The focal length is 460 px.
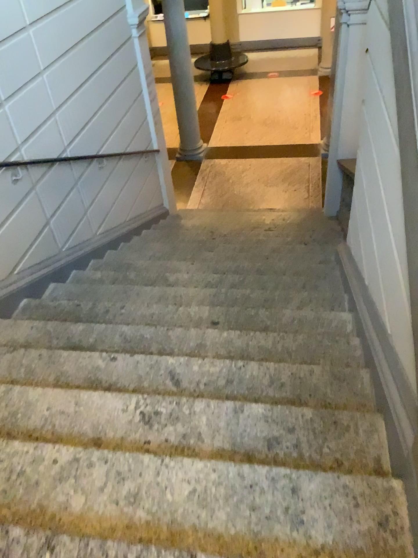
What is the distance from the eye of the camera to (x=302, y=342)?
2.54 meters

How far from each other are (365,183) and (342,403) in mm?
1385

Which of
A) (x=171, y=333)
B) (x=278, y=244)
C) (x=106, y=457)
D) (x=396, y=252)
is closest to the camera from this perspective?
(x=106, y=457)

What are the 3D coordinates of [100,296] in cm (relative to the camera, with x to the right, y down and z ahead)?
(-78, 17, 332)

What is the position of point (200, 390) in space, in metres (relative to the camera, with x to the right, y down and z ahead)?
(-0.03, 0.53, 2.08)

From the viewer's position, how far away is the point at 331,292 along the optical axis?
329 centimetres

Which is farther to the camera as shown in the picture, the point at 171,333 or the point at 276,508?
the point at 171,333

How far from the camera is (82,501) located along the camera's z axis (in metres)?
1.47

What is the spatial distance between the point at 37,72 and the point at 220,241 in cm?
231

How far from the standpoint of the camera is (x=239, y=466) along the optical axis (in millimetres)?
1550

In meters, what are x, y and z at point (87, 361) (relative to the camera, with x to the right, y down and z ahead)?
(-0.62, 0.46, 2.38)

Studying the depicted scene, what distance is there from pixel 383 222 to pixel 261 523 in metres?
1.36

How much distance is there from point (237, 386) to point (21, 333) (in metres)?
1.38

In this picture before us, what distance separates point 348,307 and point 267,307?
53cm

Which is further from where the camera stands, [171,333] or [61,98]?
[61,98]

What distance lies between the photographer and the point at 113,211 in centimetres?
482

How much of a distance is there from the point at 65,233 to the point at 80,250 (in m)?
0.32

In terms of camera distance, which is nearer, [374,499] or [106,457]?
[374,499]

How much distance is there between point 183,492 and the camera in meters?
1.46

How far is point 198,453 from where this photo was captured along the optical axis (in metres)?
1.68

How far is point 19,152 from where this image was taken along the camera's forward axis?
10.4 ft

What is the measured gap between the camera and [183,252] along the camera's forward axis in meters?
4.45

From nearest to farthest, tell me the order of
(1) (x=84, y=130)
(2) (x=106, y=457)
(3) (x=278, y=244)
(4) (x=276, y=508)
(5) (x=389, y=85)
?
(4) (x=276, y=508) → (2) (x=106, y=457) → (5) (x=389, y=85) → (1) (x=84, y=130) → (3) (x=278, y=244)
